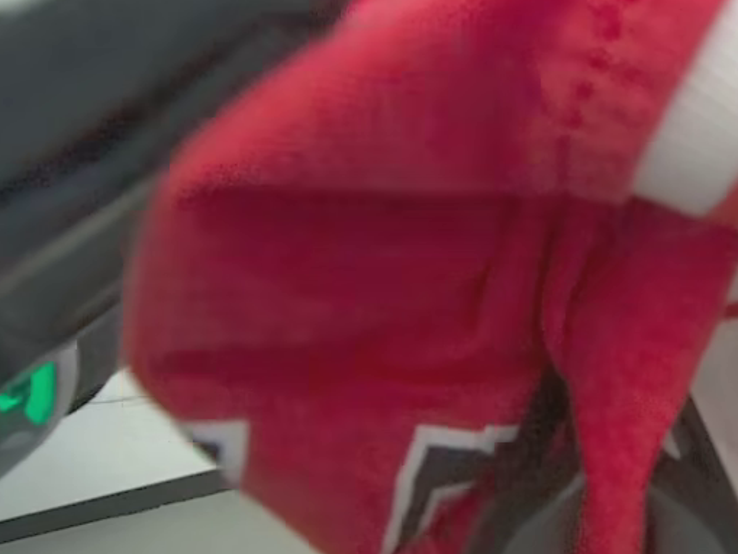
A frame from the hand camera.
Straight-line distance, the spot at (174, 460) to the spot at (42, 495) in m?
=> 0.2 m
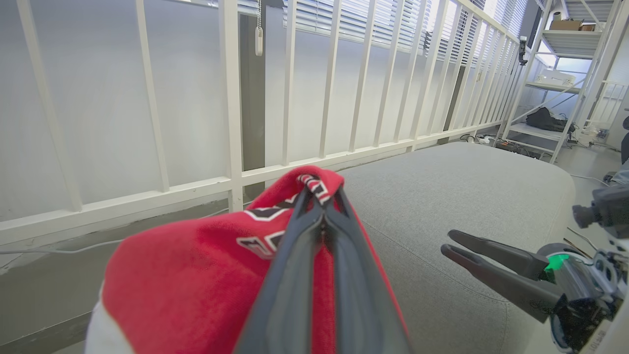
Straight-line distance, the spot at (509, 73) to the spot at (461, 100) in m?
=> 1.2 m
